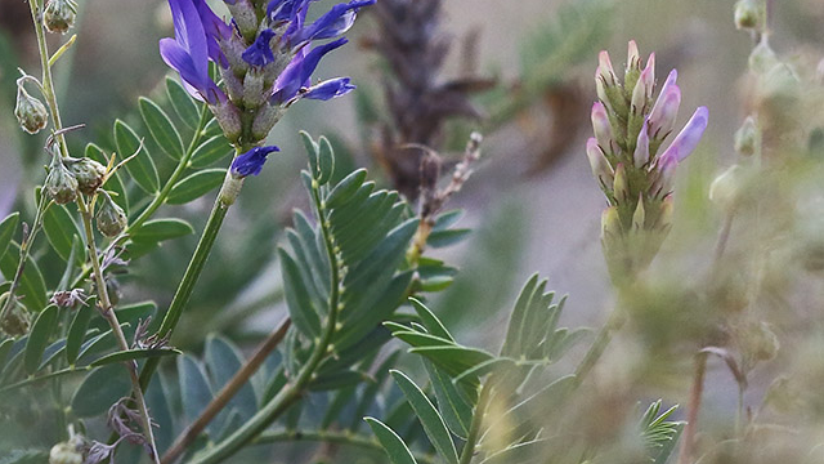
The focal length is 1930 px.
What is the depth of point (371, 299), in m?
0.242
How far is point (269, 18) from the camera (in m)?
0.208
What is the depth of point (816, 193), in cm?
18.7
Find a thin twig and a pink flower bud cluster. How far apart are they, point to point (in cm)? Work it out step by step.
Thin twig: at (225, 395), depth ≈ 24.3 cm
Pink flower bud cluster: at (637, 156), depth ≈ 20.6 cm
Offset across the image ≈ 5.5 cm
Depth offset = 24.3 - 20.6 = 3.7 cm
Total distance = √(offset across the image² + depth offset²) = √(5.5² + 3.7²) = 6.6 cm
